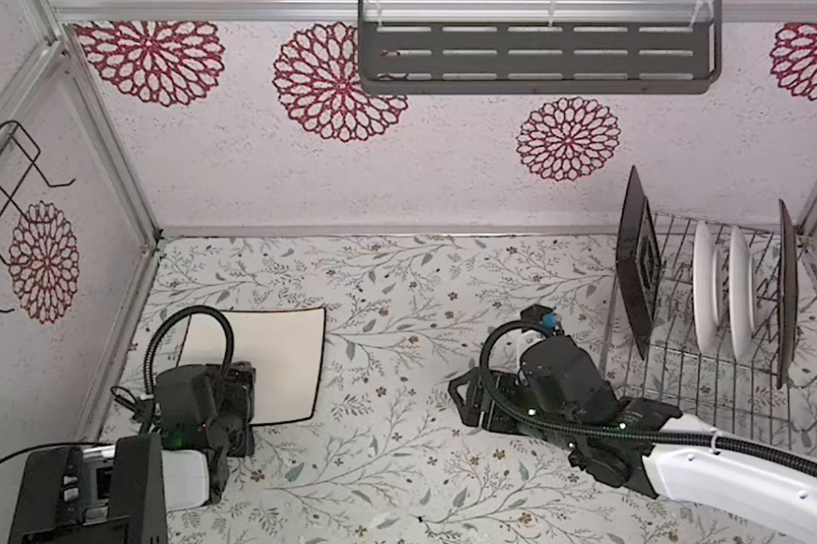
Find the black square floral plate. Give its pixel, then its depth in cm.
(638, 257), 92.9 cm
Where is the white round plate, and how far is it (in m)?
(706, 262), 0.982 m
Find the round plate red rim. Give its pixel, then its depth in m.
(742, 265), 0.982 m
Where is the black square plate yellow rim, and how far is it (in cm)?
(789, 257), 93.1 cm
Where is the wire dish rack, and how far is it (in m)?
(757, 332), 1.013 m
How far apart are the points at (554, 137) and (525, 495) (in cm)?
57.4
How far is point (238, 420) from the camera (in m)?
0.879
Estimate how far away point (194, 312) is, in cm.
80.1
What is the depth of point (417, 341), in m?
1.089
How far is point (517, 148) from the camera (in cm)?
115.9
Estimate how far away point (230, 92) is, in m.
1.059
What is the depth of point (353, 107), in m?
1.086
